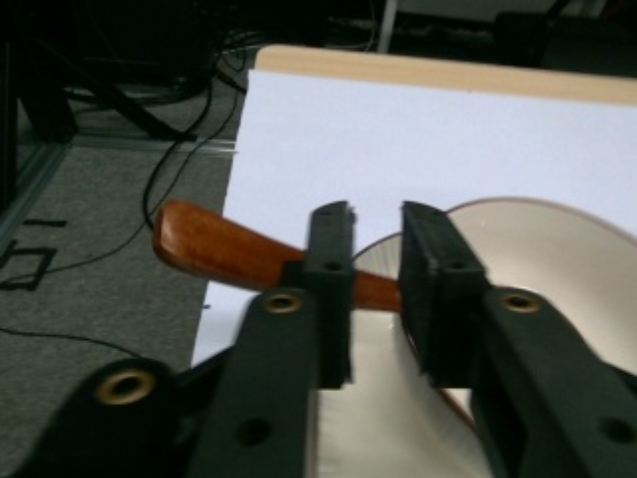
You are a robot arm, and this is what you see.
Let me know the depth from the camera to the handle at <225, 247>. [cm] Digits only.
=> 10.0
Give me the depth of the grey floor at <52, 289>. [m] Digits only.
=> 0.985
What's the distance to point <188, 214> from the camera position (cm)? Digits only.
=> 9.6
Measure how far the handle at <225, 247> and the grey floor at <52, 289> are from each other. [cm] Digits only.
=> 105.5
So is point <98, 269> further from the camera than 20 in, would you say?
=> Yep
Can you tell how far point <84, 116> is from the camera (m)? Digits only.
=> 1.410
